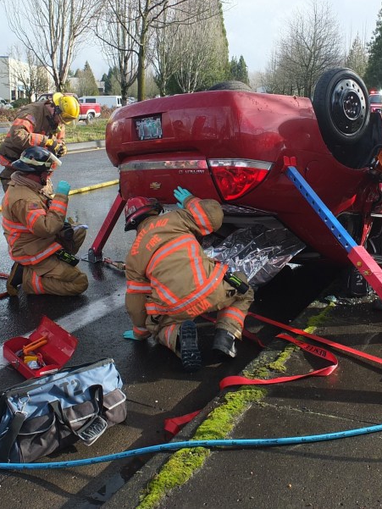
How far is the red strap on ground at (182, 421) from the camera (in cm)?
265.0
